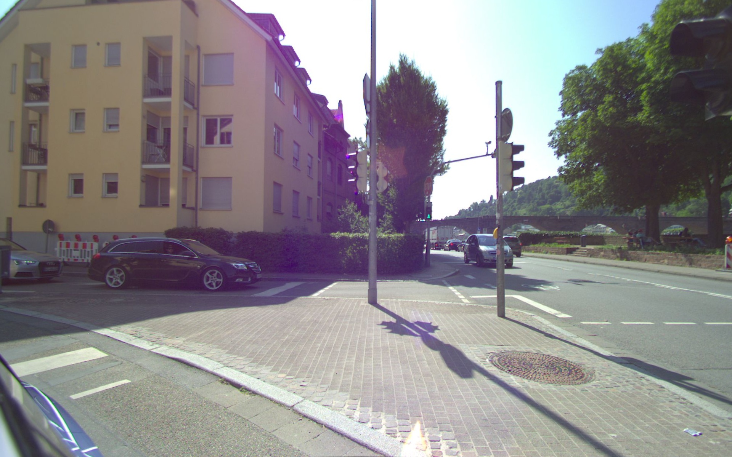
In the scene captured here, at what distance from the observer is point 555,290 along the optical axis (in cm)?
1053

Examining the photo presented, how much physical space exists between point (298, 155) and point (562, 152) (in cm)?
2236

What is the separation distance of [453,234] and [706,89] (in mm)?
57248

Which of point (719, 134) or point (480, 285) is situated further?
point (719, 134)

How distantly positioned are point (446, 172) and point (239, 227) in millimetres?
13768

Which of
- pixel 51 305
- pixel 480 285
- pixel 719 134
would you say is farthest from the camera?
pixel 719 134

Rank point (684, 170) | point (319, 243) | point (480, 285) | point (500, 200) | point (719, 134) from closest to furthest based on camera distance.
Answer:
1. point (500, 200)
2. point (480, 285)
3. point (319, 243)
4. point (719, 134)
5. point (684, 170)

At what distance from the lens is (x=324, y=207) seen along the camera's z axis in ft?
96.9

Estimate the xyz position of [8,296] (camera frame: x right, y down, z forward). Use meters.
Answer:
(-7.88, 1.52, 8.51)

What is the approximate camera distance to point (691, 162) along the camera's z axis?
26586mm

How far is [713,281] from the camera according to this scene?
13433 mm

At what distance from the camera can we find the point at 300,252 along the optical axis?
15041mm

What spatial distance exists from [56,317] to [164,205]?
1177 cm

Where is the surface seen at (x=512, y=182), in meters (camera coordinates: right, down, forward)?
(2.61, -0.75, 6.53)

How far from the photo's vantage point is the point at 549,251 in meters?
34.6

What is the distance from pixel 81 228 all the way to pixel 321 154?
16.3m

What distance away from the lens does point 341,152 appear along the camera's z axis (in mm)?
31769

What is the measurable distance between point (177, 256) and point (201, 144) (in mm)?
7757

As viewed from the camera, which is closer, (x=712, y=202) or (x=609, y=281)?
(x=609, y=281)

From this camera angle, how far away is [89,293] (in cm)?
973

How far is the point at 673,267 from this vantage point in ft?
60.5

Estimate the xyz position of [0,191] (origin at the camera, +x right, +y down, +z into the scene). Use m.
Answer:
(-17.38, -1.69, 18.39)

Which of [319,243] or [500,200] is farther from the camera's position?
[319,243]
